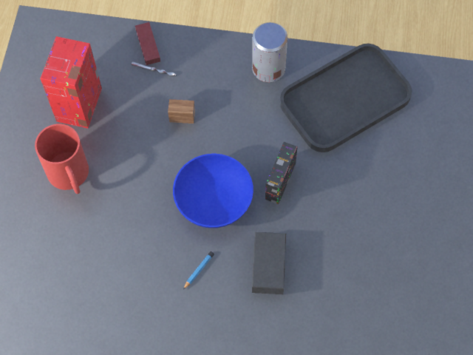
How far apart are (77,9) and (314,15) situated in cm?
72.3

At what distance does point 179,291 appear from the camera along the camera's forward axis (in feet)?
5.816

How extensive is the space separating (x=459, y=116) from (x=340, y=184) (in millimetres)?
278

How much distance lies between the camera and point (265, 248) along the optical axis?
1.767 m

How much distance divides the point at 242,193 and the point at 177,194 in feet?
0.394

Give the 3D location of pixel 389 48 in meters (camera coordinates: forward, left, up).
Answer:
(2.937, -0.455, 0.384)

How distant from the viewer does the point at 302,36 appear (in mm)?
2957

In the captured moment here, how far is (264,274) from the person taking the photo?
174.7 centimetres

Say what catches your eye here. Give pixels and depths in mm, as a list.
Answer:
- tray (345,97): 1931 mm
- can (269,52): 1842 mm

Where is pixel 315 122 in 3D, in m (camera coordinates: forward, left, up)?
(1.909, -0.154, 0.107)

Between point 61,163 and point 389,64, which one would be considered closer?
point 61,163

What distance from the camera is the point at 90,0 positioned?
9.901 ft

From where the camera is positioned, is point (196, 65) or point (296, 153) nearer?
point (296, 153)

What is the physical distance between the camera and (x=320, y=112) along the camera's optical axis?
1.917 metres

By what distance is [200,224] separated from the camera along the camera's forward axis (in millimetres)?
1774

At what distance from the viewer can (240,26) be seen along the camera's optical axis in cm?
297.3

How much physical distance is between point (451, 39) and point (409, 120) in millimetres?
1122

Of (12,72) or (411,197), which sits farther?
(12,72)
